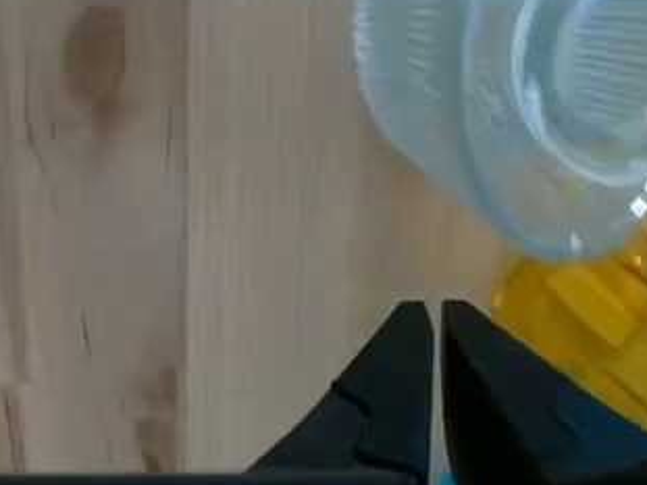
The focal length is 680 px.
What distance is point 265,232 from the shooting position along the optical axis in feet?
0.68

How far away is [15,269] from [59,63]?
6.3 cm

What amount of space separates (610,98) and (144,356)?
0.16m

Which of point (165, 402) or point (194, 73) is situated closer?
point (194, 73)

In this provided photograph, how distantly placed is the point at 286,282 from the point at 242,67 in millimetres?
68

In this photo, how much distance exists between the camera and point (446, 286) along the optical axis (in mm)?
230

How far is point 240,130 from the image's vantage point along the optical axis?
0.20 meters

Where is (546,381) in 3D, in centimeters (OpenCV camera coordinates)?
(2.5, 1.6, 7.5)

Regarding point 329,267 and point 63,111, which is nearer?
point 63,111

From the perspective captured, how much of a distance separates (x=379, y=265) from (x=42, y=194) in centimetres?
10.4

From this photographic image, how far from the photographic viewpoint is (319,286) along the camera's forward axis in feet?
0.72

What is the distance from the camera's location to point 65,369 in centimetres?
22.3

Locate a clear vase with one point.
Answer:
[587,48]

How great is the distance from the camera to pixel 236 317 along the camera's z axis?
8.54 inches

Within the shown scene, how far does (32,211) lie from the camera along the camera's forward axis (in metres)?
0.20

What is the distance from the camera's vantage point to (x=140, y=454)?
238mm

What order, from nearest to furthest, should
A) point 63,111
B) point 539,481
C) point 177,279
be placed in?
point 539,481
point 63,111
point 177,279

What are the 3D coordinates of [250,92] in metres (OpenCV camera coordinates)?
(-0.020, -0.042, 0.191)
